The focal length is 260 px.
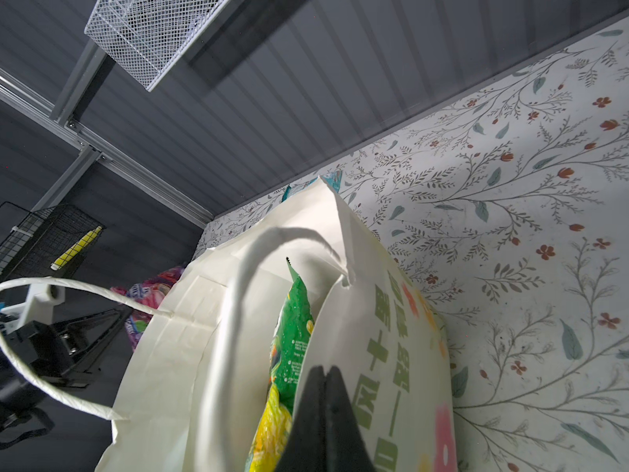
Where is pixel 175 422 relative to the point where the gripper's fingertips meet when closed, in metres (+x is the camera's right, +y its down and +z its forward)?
(-0.136, 0.119, 0.168)

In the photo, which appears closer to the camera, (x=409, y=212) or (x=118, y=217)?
(x=409, y=212)

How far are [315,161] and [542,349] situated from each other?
1.971 ft

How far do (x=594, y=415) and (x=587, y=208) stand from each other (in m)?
0.196

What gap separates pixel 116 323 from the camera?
0.361 meters

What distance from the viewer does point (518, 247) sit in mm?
309

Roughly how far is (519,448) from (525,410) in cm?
3.0

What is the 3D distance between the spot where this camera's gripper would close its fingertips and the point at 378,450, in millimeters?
45

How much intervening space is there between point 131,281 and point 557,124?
3.313ft

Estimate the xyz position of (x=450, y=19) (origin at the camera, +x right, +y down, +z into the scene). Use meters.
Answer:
(0.229, -0.341, 0.426)

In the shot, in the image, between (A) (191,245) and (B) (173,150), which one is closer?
(B) (173,150)

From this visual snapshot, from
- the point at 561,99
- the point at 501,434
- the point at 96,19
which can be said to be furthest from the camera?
the point at 96,19

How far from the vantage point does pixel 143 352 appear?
0.900 ft

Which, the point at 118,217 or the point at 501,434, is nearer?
the point at 501,434

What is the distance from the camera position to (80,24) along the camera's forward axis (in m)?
0.533

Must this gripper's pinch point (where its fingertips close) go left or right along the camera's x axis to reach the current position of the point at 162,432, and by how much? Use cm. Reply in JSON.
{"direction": "left", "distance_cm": 14.3}

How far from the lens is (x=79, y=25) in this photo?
21.05 inches

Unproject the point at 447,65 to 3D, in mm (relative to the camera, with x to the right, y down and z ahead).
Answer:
(252, -303, 482)

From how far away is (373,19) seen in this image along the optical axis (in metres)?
0.444

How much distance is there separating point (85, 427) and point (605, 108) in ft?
3.714

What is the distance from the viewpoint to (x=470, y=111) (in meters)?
0.454

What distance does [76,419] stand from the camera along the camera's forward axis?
0.650 meters

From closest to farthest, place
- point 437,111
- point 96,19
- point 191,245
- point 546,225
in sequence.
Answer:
point 546,225
point 96,19
point 437,111
point 191,245

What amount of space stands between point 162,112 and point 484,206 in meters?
0.737

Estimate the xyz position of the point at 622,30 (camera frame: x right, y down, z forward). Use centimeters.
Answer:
(43.5, -27.1, 34.9)

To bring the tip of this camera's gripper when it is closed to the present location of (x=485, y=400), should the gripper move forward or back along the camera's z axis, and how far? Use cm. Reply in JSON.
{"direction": "forward", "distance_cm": 17.1}

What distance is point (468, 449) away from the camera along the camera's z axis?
0.845ft
